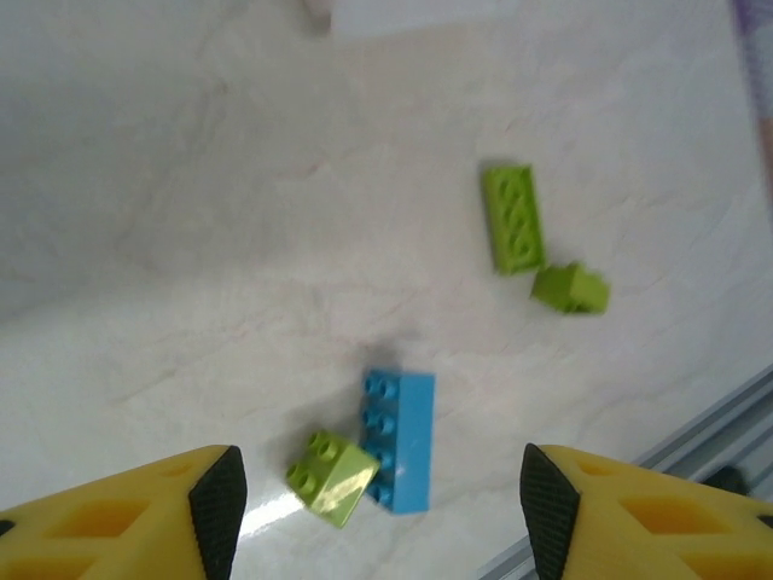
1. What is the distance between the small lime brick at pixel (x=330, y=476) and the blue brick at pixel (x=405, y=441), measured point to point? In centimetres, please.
3.8 cm
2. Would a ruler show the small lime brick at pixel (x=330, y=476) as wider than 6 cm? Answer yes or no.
no
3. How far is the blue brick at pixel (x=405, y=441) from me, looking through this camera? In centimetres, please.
21.6 cm
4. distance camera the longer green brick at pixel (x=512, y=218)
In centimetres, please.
28.0 cm
